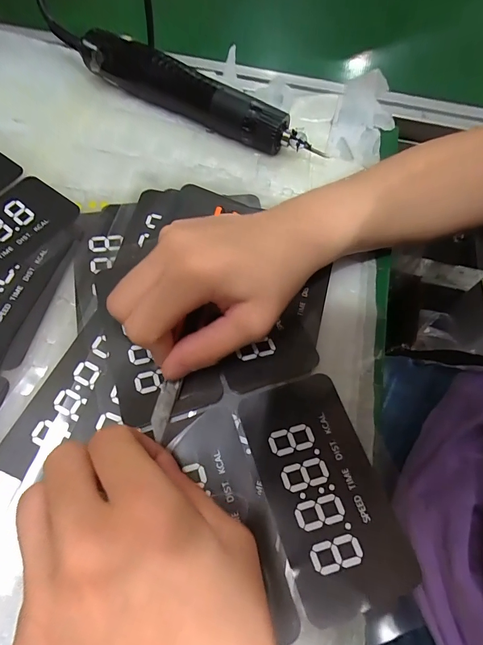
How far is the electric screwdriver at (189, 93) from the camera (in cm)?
30.8
